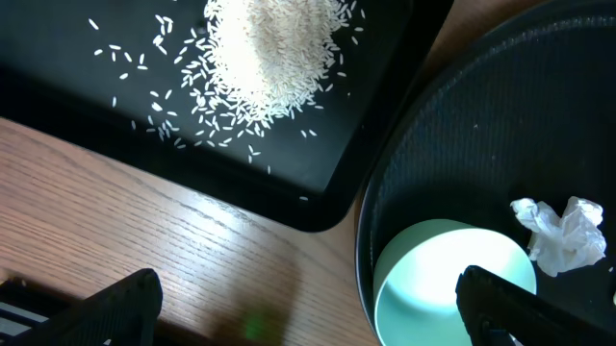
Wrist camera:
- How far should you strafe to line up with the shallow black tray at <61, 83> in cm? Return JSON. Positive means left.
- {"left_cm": 16.9}
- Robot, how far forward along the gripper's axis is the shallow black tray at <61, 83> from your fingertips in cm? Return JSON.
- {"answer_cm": 14.5}
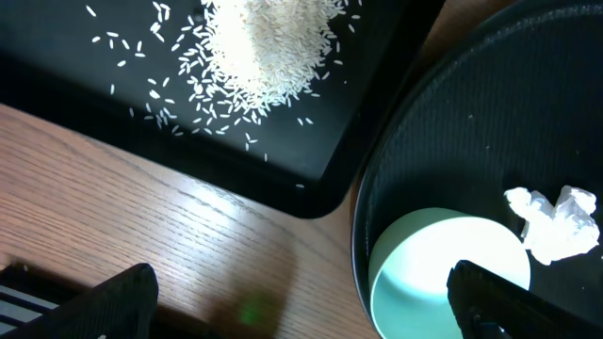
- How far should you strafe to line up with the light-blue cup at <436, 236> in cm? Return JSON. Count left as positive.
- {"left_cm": -11.1}
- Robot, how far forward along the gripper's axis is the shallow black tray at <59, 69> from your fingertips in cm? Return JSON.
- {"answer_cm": 14.2}
